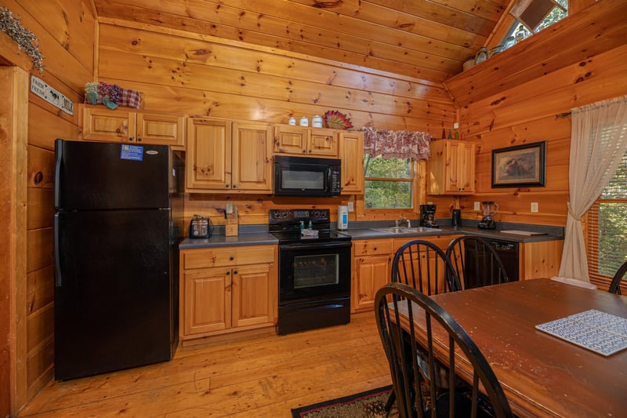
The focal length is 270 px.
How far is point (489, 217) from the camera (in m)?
3.521
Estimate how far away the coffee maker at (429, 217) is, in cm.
369.9
